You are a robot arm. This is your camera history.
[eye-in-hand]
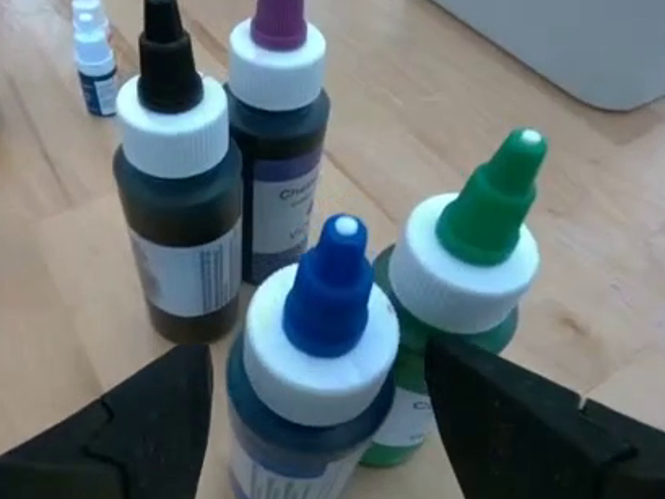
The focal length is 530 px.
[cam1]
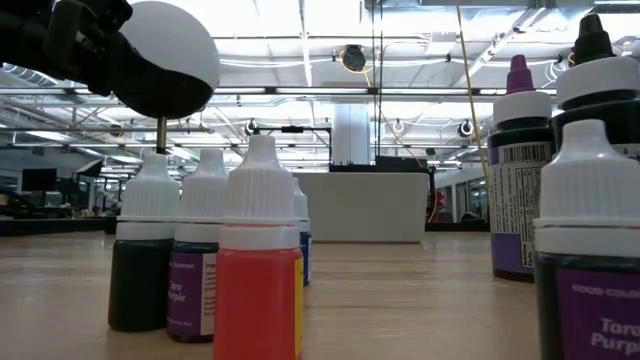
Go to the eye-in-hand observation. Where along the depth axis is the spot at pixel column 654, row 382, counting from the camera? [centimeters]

21.7

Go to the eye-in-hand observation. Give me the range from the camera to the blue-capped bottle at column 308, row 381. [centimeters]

8.7

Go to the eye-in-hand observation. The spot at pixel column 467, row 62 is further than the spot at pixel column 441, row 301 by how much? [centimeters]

23.4

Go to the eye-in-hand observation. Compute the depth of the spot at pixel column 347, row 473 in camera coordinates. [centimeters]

12.5

